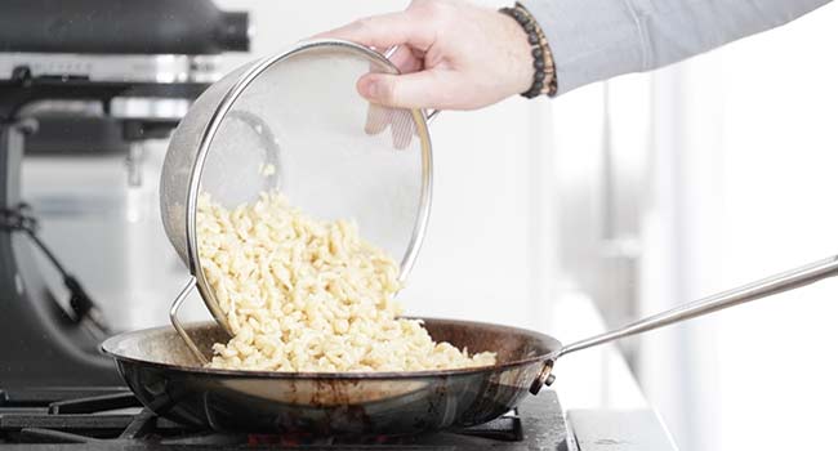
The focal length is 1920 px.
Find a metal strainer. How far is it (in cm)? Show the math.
Location: (299, 153)
Opposite edges: (160, 182), (426, 133)
Span in pixels = √((426 − 160)² + (182 − 133)²) = 270 px
True span ≈ 18.4 cm
Distance = focal length × true span ÷ span in pixels = 1920 × 18.4 ÷ 270 = 130.8 cm
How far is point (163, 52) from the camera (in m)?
1.661
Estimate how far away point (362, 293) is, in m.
1.298
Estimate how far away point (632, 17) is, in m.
1.408
